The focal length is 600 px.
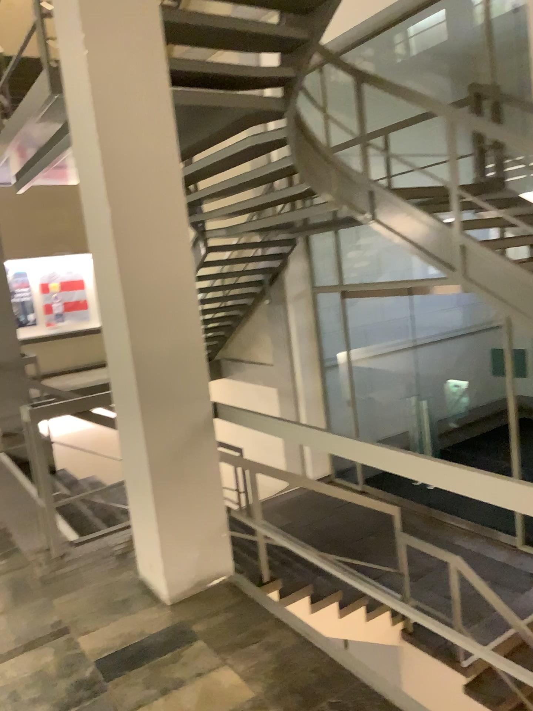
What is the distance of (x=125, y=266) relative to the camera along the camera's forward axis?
8.69 ft

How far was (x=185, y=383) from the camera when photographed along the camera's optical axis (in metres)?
2.85

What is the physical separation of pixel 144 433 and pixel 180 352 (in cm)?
41

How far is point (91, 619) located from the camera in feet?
9.02

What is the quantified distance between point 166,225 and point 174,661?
6.11ft

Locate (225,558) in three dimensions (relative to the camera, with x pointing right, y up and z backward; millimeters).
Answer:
(-207, -1076, -3049)

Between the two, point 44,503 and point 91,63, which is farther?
point 44,503

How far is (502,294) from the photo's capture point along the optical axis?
3859 mm

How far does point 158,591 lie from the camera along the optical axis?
9.36 ft

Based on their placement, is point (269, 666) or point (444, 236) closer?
point (269, 666)

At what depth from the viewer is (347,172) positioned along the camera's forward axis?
4891mm

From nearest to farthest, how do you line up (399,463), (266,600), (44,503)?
1. (399,463)
2. (266,600)
3. (44,503)

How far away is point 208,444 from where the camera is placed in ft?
9.71

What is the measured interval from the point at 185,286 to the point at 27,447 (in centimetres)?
158

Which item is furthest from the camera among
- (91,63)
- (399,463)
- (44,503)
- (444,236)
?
(444,236)

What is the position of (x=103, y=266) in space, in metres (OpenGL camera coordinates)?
(-0.72, 0.36, -2.63)

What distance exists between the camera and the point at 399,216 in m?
4.47

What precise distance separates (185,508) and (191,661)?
696mm

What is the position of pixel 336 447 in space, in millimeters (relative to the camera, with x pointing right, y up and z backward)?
(250, -352, -2113)

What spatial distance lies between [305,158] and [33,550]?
3452 millimetres

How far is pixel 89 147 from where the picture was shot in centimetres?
260

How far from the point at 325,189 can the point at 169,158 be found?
232cm

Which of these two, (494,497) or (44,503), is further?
(44,503)
